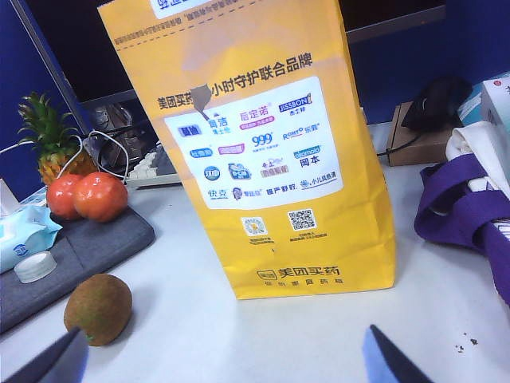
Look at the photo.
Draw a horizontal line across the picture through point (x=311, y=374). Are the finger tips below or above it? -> above
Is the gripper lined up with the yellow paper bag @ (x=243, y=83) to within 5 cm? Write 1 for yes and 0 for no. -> 1
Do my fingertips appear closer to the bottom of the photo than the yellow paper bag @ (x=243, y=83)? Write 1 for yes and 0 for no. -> 1
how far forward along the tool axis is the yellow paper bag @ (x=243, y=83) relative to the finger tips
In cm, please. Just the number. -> 17.5
